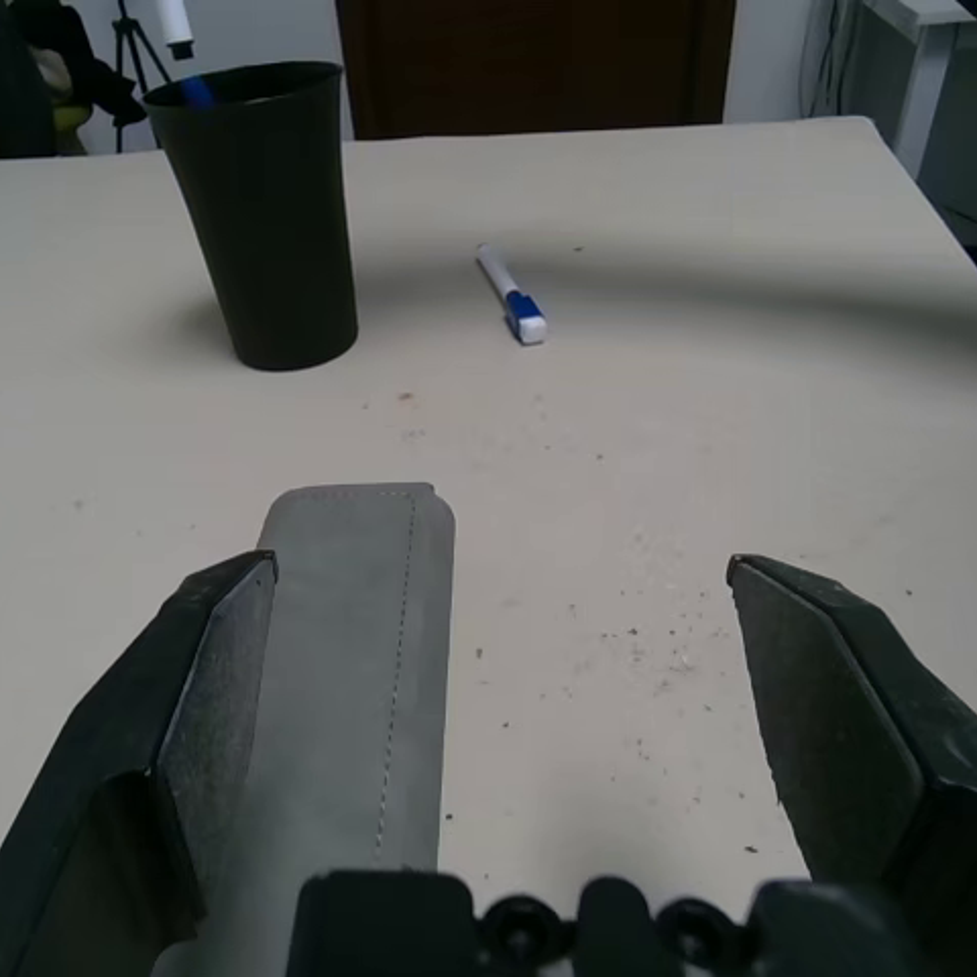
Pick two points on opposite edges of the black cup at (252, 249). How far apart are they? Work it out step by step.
True size ~ 13.6 cm
Opposite edges: (242, 68), (260, 366)
Size in pixels = sqrt((260 - 242)**2 + (366 - 68)**2) = 299 px
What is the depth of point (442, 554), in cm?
22.9
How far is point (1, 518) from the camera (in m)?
0.297
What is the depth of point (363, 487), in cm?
25.3
